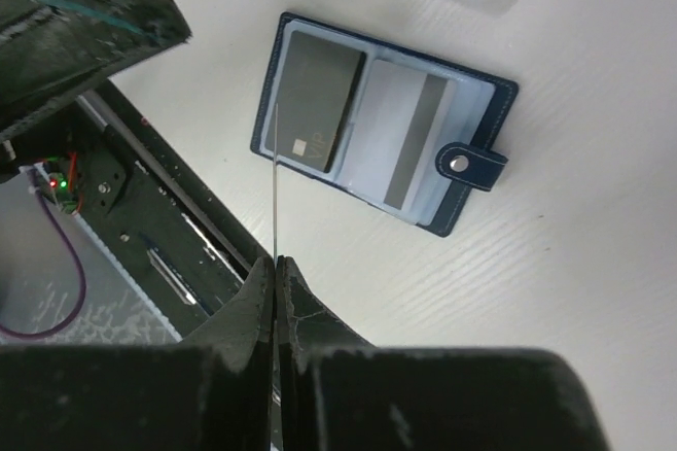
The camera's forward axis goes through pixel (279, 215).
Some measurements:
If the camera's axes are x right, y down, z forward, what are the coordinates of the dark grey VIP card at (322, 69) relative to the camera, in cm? 2.8, -9.7, 29.4
